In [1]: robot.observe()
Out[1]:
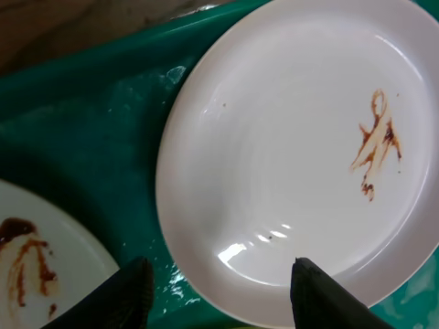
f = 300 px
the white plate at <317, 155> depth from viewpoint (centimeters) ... 17.1
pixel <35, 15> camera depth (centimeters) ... 12.9
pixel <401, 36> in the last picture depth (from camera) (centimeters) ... 15.2
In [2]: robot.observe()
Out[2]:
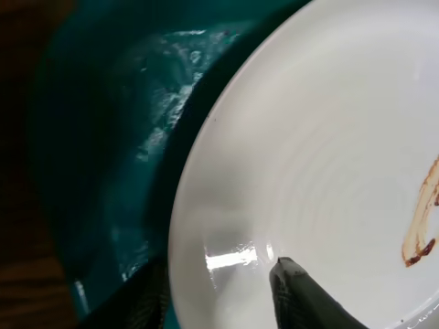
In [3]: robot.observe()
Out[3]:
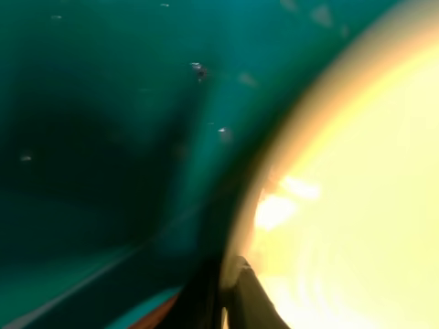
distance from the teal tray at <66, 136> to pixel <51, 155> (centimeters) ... 0.7
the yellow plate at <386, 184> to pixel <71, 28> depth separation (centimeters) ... 3.4
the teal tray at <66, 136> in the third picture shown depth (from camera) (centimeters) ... 8.1
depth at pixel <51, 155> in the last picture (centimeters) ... 8.1
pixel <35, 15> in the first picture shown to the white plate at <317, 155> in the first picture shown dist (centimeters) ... 15.6
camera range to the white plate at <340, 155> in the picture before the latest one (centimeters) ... 11.2
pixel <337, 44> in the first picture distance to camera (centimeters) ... 15.2
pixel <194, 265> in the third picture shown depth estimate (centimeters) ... 10.3
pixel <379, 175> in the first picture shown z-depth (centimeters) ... 18.4
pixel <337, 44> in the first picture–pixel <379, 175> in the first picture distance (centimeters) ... 8.5
